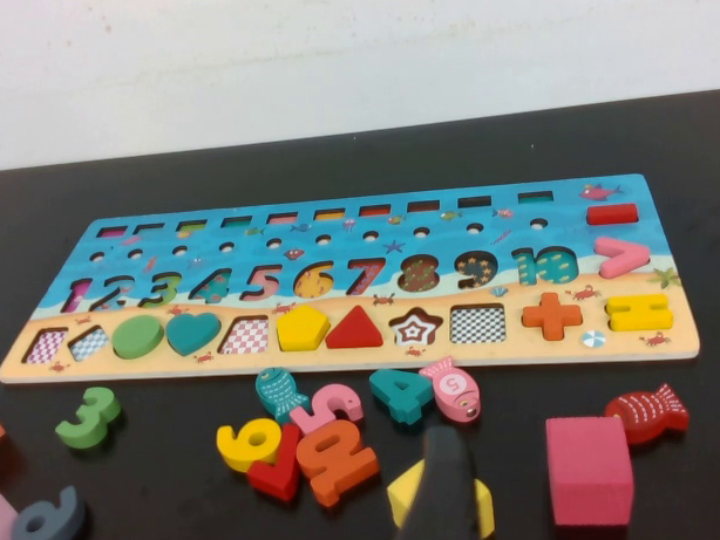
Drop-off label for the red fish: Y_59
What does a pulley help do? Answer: A pulley helps lift loads by changing the direction of a pulling force.
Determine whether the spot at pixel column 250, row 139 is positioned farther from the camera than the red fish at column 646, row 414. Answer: Yes.
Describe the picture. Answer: A colorful beach-themed puzzle board lies on a dark surface, with loose number pieces, toy fish and blocks in front of it.
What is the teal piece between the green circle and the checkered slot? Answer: A heart-shaped puzzle piece
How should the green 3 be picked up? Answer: Grip it gently by its opposite sides and lift it straight up.
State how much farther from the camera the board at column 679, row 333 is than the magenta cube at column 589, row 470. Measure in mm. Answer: 80 millimeters.
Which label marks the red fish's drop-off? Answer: The red fish's drop-off is labeled Y_59.
